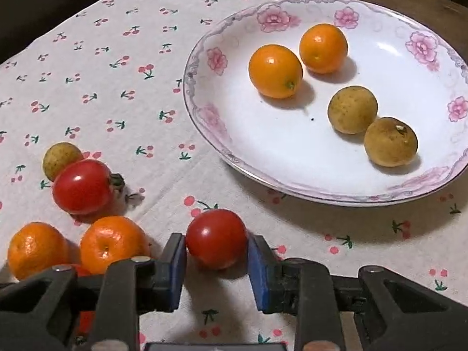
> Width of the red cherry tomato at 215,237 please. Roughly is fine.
about 1 inch
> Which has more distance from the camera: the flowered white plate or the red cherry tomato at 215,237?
the flowered white plate
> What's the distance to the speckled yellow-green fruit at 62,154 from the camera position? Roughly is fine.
about 8 inches
